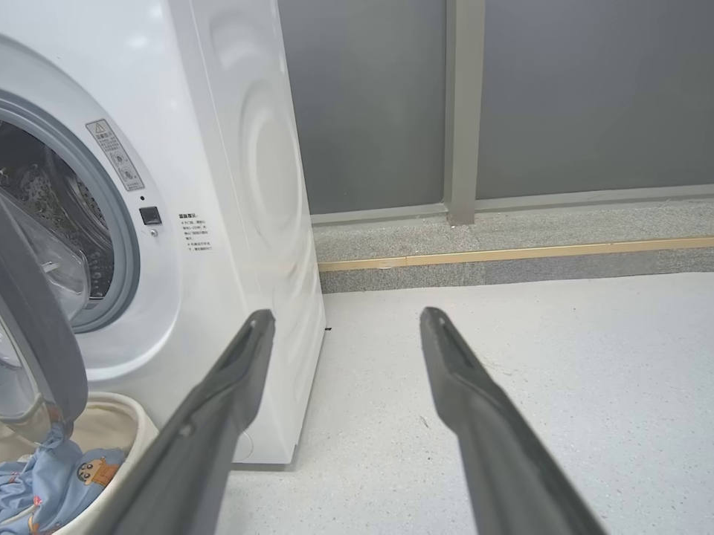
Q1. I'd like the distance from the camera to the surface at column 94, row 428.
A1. 58.1 centimeters.

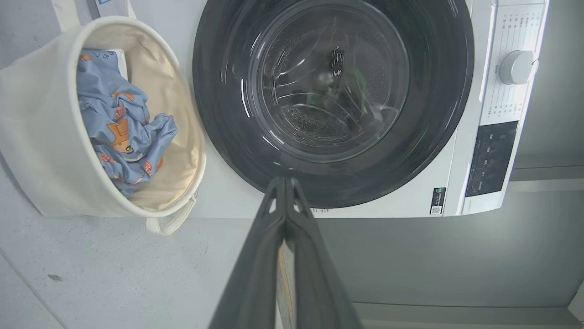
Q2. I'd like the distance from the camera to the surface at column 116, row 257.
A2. 51.3 centimeters.

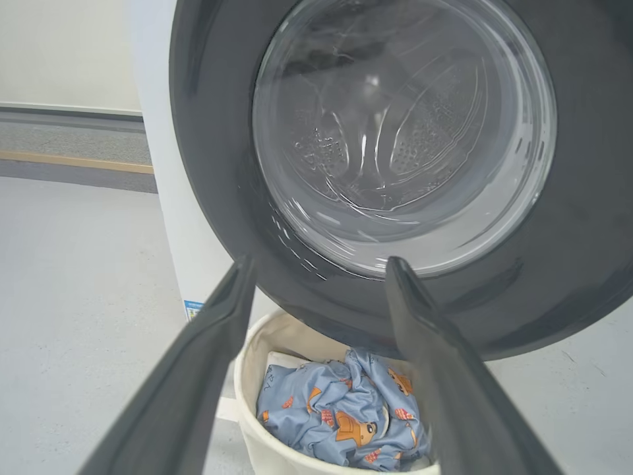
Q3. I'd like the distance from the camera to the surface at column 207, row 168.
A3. 42.4 centimeters.

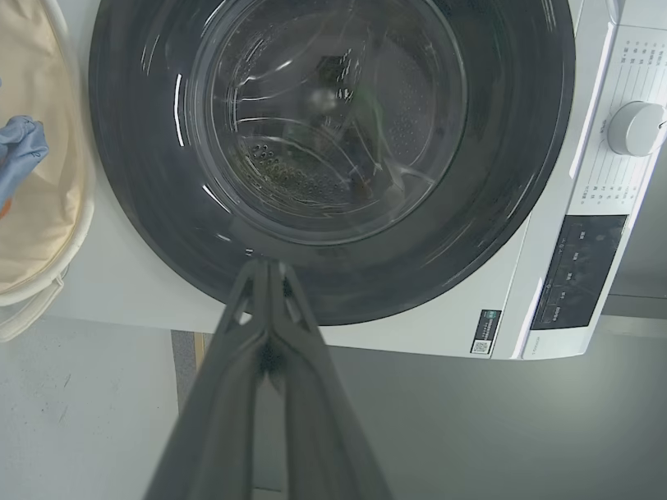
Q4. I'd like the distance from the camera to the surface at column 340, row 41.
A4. 46.7 centimeters.

